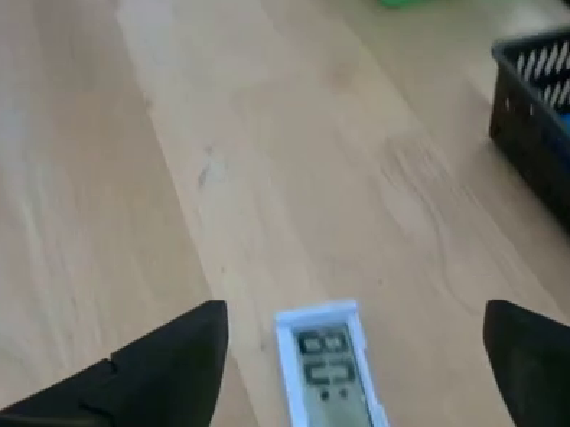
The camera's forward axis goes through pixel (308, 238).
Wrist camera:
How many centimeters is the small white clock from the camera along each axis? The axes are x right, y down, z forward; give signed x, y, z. (0.9, 5.8, 17.5)
